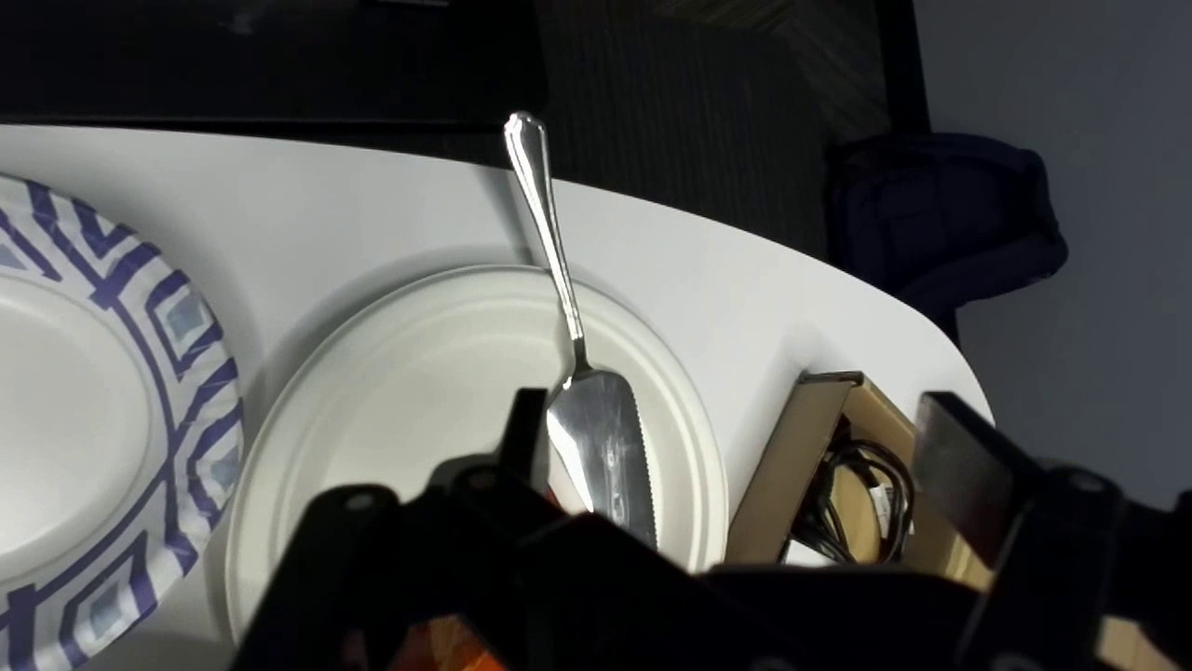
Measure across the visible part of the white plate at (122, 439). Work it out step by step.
True span ≈ 11.9 cm
Opposite edges: (121, 225), (121, 634)
Span in the image = 634 − 225 = 409 px
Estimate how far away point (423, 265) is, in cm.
29.3
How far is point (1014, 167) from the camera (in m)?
1.282
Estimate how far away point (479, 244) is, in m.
0.306
